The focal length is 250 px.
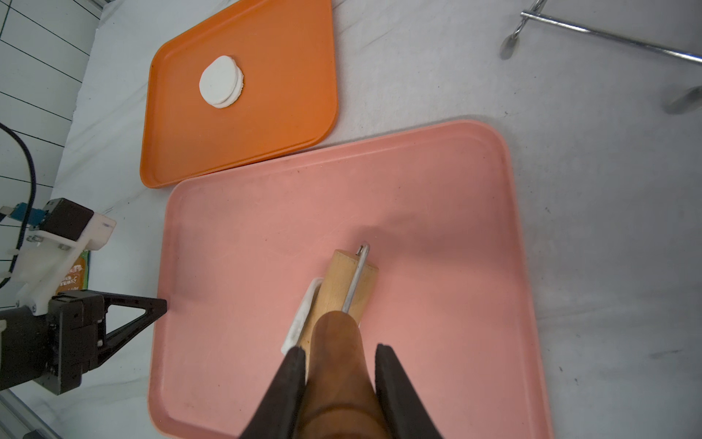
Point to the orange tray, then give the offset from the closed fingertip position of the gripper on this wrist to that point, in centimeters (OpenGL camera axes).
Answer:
[266, 114], offset (-9.1, 16.7, -19.6)

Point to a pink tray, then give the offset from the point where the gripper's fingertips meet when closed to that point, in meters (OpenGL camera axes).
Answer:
(418,190), offset (0.066, 0.075, -0.120)

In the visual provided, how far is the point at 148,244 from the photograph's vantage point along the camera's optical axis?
331 mm

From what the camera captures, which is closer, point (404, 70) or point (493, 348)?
point (493, 348)

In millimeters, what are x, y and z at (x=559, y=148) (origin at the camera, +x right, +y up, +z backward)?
(164, 50, -184)

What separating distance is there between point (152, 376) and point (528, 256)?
0.396 m

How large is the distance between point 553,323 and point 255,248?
0.863 feet

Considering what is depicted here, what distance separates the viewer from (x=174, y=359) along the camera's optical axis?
0.927 feet

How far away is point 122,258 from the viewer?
348 millimetres

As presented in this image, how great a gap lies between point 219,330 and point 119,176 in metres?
0.299

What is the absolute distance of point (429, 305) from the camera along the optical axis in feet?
0.648

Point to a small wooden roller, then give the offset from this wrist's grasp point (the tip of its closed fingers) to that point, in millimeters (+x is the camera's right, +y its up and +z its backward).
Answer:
(341, 281), offset (-1, 9, -83)

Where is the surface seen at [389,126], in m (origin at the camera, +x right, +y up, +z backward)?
(0.045, 0.083, -0.234)

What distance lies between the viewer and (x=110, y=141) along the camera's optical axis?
40.8 centimetres

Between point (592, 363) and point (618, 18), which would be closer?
point (592, 363)

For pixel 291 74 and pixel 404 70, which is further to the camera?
pixel 291 74

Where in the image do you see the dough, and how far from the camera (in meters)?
[304, 315], 0.199 meters

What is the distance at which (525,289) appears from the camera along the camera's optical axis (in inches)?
6.89

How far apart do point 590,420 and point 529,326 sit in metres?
0.058

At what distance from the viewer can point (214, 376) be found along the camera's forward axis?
0.260m

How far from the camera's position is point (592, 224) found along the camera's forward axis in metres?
0.171
